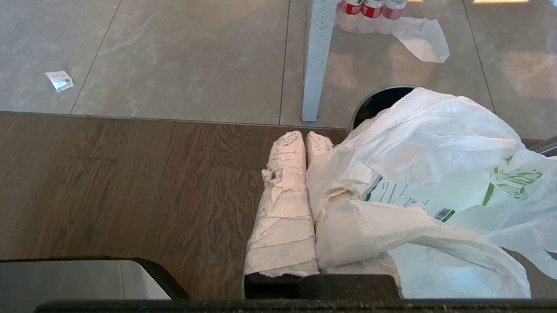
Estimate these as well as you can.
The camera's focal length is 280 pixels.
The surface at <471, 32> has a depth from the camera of 96 cm.
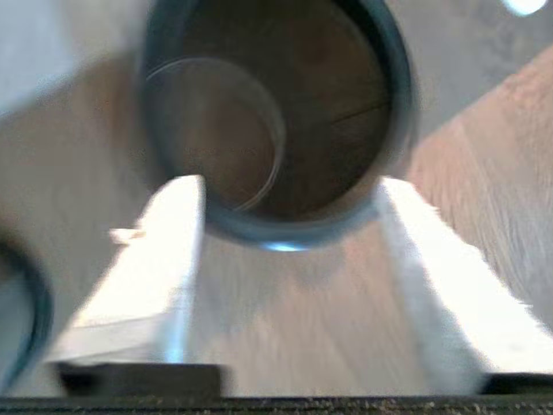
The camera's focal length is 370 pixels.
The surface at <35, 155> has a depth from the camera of 49 cm.
